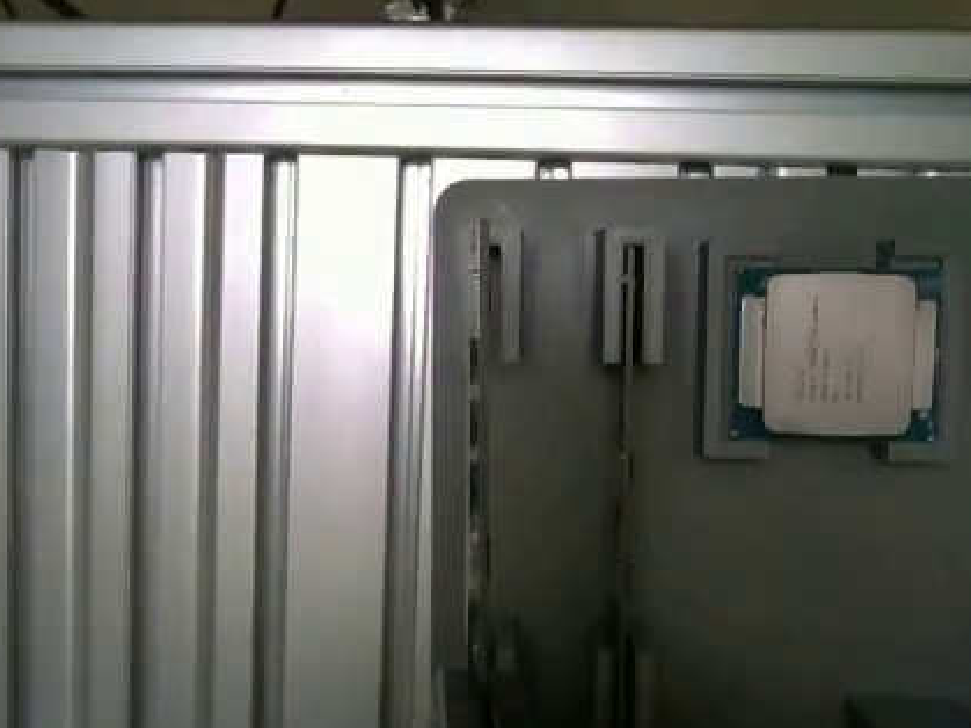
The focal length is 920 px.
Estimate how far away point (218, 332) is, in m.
0.274
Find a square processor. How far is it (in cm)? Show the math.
Pixel: (837, 346)
Endpoints: (738, 351), (938, 353)
Span in pixels = sqrt((938 - 738)^2 + (353 - 351)^2) = 200 px
Real span ≈ 5.0 cm
Distance from the camera = focal length * real span / span in pixels = 920 * 5.0 / 200 = 23.0 cm
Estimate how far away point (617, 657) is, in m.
0.246
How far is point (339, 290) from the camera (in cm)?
26.9
